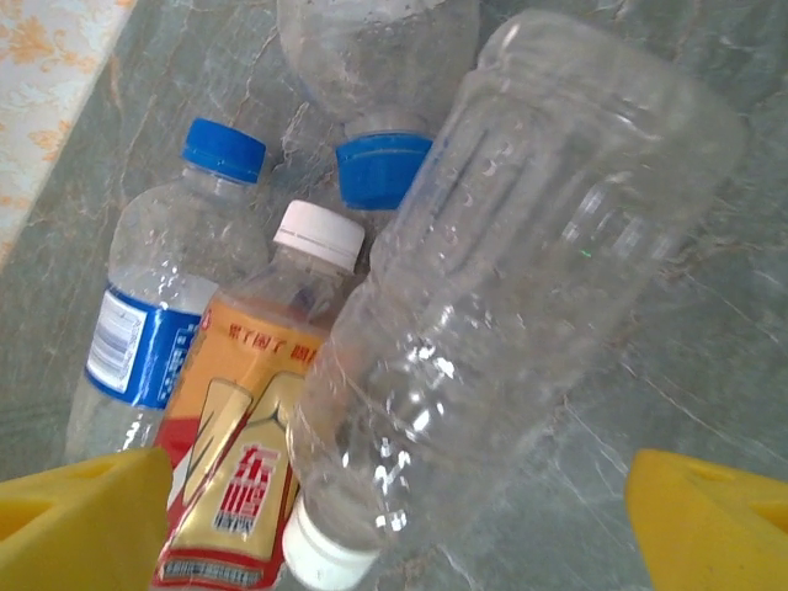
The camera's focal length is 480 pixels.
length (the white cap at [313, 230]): 0.029 meters
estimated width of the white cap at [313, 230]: 0.016 meters
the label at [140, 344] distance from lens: 0.180 meters
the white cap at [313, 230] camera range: 0.163 meters
